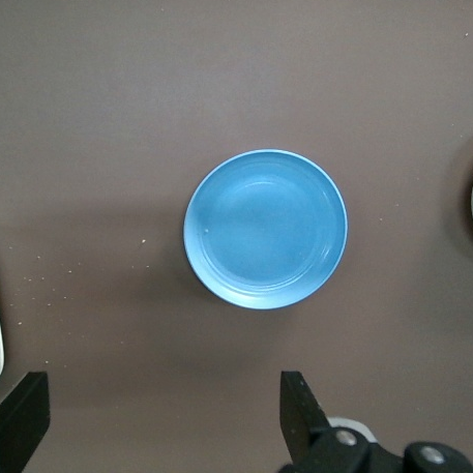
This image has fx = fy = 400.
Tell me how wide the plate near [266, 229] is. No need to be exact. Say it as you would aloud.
twenty centimetres

